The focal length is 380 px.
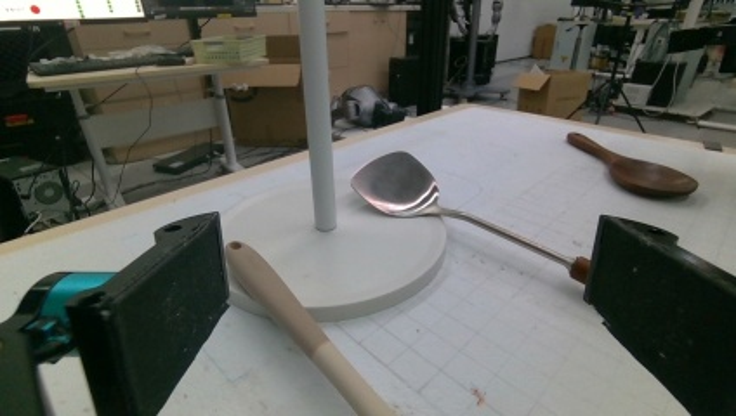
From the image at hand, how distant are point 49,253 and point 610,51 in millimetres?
5590

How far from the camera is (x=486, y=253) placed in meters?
0.313

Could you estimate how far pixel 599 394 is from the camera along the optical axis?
19.8 centimetres

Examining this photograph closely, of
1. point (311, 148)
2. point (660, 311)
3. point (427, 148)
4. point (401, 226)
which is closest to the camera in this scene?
point (660, 311)

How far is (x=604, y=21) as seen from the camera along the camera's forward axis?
3.642 meters

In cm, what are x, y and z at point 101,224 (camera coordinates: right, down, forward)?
(-26.3, 1.7, 36.9)

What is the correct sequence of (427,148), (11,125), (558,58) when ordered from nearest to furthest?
(427,148) < (11,125) < (558,58)

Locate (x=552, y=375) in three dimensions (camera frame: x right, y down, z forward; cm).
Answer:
(10.3, 9.4, 20.9)

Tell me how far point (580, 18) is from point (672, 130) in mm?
2257

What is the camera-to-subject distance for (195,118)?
1874 millimetres

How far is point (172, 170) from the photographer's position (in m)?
2.102

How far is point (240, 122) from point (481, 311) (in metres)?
2.483

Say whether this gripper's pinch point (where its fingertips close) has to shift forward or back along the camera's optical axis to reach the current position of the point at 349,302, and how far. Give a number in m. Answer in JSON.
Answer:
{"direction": "forward", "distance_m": 0.133}

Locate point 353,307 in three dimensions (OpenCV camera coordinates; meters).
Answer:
(-0.010, 0.066, 0.247)

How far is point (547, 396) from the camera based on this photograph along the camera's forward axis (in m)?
0.198

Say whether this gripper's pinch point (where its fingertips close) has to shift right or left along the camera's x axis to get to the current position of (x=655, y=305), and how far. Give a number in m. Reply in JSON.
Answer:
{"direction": "right", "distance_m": 0.045}

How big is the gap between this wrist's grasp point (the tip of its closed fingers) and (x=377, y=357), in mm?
135

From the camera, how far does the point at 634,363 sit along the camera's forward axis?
215 millimetres

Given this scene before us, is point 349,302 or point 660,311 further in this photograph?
point 349,302

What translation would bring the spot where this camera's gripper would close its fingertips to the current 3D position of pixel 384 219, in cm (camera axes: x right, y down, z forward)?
(0.5, 0.4, 23.2)

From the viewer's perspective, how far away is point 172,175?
6.844 feet

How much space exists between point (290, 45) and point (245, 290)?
2488 millimetres

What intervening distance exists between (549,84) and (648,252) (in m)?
3.000

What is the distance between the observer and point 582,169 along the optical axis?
0.472m

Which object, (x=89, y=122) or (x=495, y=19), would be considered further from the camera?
(x=495, y=19)

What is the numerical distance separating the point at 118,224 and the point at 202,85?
199.1 cm

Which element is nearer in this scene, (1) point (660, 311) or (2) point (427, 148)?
(1) point (660, 311)
